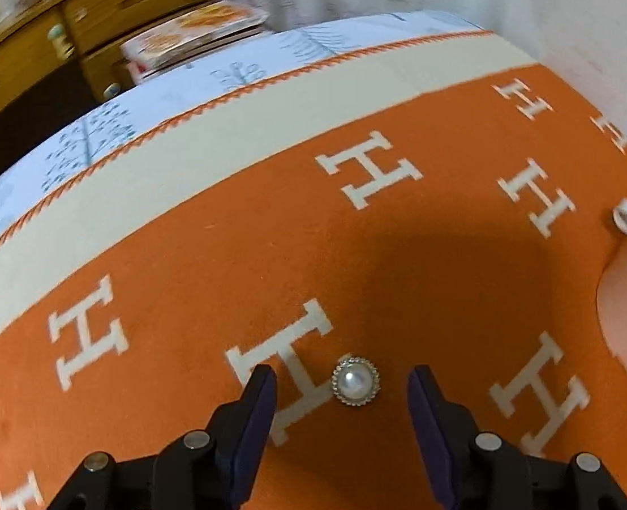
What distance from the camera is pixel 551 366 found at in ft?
0.42

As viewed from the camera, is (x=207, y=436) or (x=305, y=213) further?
(x=305, y=213)

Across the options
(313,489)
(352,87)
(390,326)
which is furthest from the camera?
(352,87)

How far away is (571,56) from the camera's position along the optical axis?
239 millimetres

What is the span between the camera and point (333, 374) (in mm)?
131

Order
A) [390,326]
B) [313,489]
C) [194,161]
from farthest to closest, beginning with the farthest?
1. [194,161]
2. [390,326]
3. [313,489]

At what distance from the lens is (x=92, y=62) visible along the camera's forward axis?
59.5cm

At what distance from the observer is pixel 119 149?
0.20m

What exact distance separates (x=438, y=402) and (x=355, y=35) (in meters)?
0.31

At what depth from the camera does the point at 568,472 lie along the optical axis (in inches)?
2.10

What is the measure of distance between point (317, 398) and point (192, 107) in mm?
208

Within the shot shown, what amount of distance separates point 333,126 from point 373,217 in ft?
0.24

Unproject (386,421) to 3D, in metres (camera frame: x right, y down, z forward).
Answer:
(0.028, 0.065, 0.122)

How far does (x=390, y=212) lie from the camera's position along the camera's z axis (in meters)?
0.17

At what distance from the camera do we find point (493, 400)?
0.12 meters

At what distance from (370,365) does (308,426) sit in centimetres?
3.4

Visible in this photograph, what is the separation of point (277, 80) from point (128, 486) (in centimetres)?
25.2

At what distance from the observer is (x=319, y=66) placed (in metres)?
0.24

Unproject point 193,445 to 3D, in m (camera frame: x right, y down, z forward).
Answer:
(-0.030, 0.045, 0.071)

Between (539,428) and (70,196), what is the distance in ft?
0.96

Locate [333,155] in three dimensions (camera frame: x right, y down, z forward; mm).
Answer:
(11, -56, 192)

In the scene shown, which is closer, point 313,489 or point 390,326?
point 313,489

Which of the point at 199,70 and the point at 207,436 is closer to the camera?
the point at 207,436
